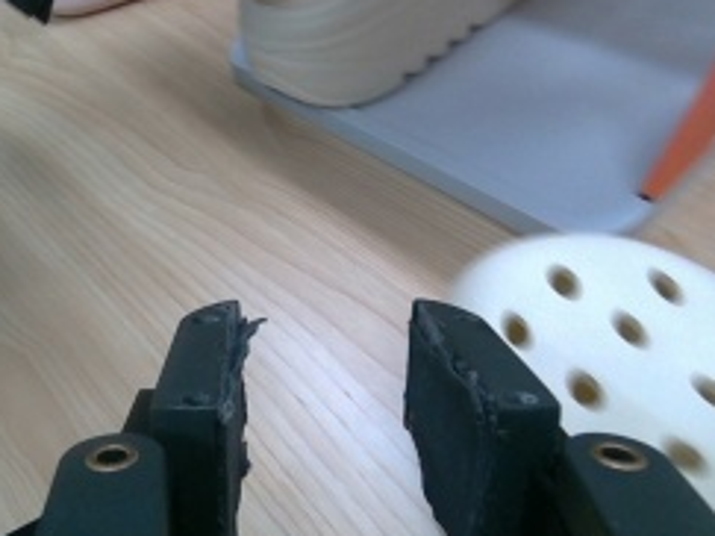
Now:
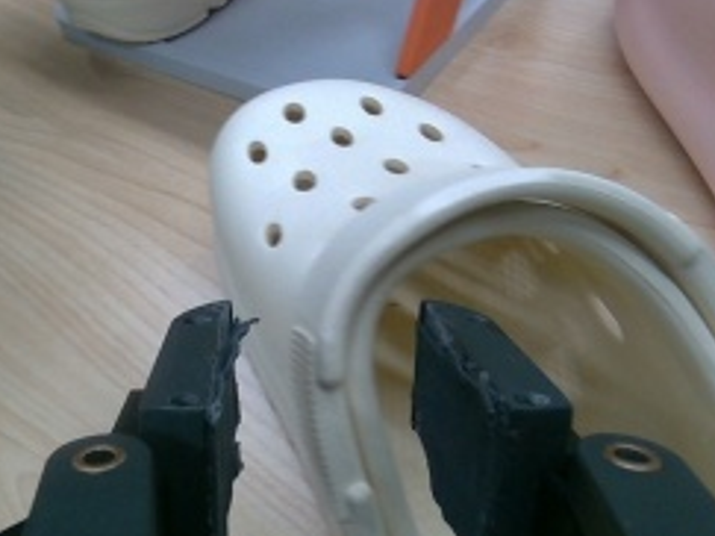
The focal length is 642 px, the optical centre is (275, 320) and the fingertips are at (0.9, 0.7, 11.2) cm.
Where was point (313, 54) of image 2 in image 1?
[532, 149]
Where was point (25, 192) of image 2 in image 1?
[186, 264]
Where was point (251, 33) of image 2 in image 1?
[455, 109]
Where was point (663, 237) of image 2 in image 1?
out of view
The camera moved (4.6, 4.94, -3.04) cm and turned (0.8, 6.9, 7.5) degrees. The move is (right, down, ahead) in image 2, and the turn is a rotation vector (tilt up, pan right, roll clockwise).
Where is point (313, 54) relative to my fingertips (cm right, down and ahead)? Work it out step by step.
Match in image 1: (532, 149)
Lens distortion: small
Corrected for the turn = (532, 149) rotated by (-0.8, -6.9, -7.5) degrees = (423, 139)
Parallax in x = 423 - 313 = 110 px
Pixels from centre = 423 - 275 = 148 px
Depth = (focal length * move right - pixels from centre * move ahead) / parallax = (642 * 4.6 - 148 * (-3.04)) / 110 = (2953.2 - (-449.92)) / 110 = 3403.12 / 110 = 30.9 cm
Right of the camera = (x - centre x) * depth / focal length = (313 - 275) * 30.9 / 642 = 1.8 cm
Down from the camera = (y - centre y) * depth / focal length = (54 - 320) * 30.9 / 642 = -12.8 cm
Offset = (right, down, depth) - fingertips = (1.8, -12.8, 30.9) - (0.9, 0.7, 11.2) = (0.9, -13.5, 19.7) cm
Is that point where the fingertips would close? no
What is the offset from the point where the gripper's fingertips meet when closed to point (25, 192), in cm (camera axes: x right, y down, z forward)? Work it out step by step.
Match in image 1: (186, 264)
Lens distortion: small
Corrected for the turn = (186, 264) rotated by (-0.8, -6.9, -7.5) degrees = (100, 289)
Parallax in y = 289 - 192 = 97 px
Pixels from centre = 289 - 320 = -31 px
Depth = (focal length * move down - pixels from centre * move ahead) / parallax = (642 * 4.94 - (-31) * (-3.04)) / 97 = (3171.48 - 94.24) / 97 = 3077.24 / 97 = 31.7 cm
Right of the camera = (x - centre x) * depth / focal length = (25 - 275) * 31.7 / 642 = -12.3 cm
Down from the camera = (y - centre y) * depth / focal length = (192 - 320) * 31.7 / 642 = -6.3 cm
Offset = (right, down, depth) - fingertips = (-12.3, -6.3, 31.7) - (0.9, 0.7, 11.2) = (-13.2, -7.0, 20.5) cm
Is that point where the fingertips would close? no
